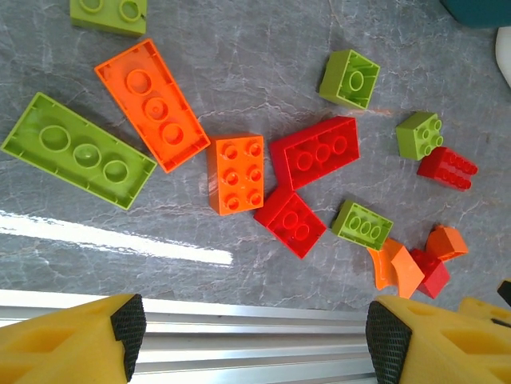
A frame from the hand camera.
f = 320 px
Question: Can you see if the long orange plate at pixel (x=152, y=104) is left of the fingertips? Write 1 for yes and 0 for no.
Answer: 1

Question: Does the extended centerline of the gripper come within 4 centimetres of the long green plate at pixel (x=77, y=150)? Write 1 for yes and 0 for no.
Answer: 0

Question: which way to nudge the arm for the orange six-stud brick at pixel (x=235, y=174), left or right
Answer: left

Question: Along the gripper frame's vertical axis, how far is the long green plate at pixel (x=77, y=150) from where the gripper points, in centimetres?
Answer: up by 2.4 centimetres

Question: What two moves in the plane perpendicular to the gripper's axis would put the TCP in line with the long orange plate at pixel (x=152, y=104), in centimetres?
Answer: left by 5.7 centimetres / up by 4.1 centimetres

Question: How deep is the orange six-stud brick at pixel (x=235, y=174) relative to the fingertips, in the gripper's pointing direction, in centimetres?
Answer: 10.7 centimetres

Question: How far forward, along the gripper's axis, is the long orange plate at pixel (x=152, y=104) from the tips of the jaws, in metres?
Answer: 0.103 metres

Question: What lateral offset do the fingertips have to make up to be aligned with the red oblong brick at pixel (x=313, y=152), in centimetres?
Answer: right by 3.9 centimetres

